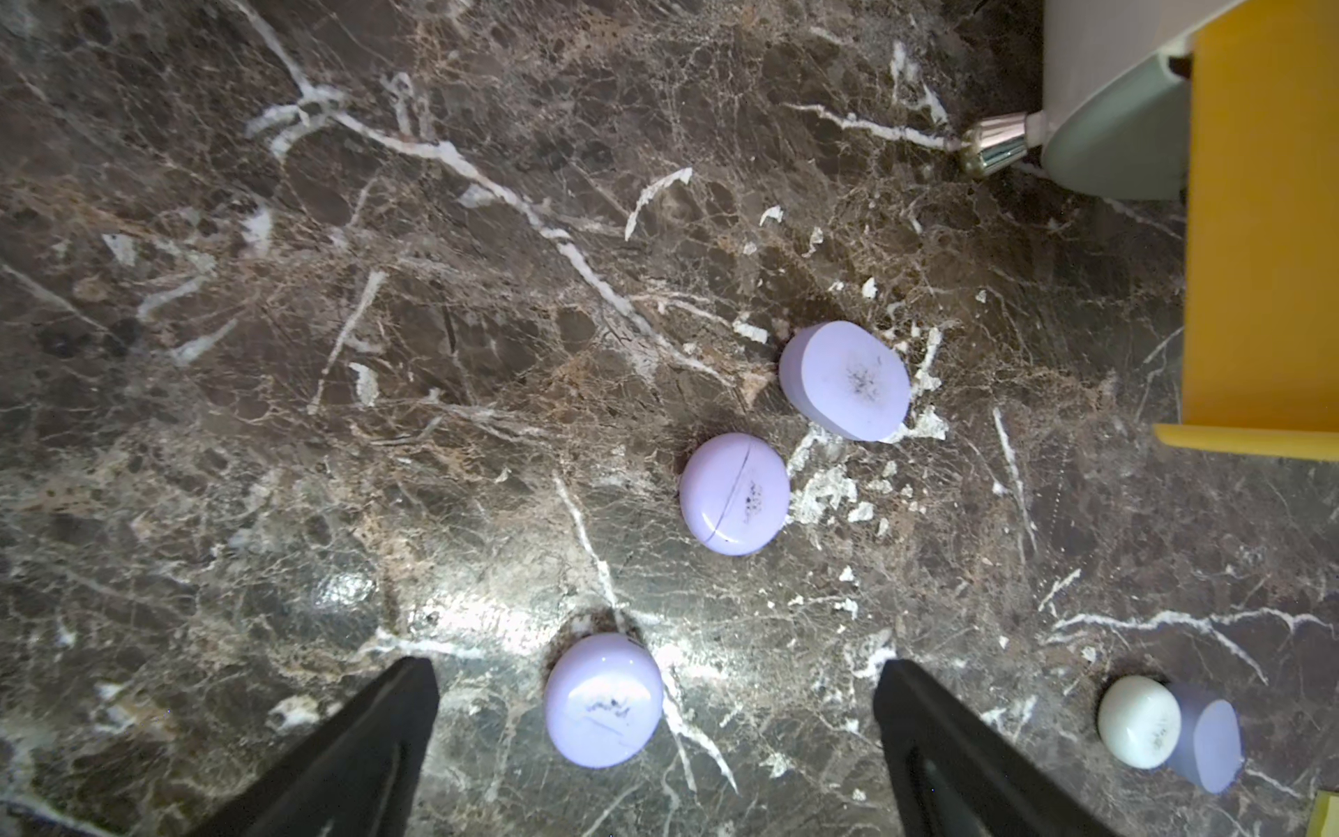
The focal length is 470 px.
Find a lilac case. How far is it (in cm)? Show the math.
Position in the image: (736, 483)
Edge pixels: (680, 494), (789, 494)
Size in the image = 789 - 680 = 109 px
True size ~ 4.8 cm
Distance = focal length * true size / size in the image = 470 * 4.8 / 109 = 20.7 cm
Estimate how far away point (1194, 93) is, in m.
0.142
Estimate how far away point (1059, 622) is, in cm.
28.1
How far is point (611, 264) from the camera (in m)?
0.198
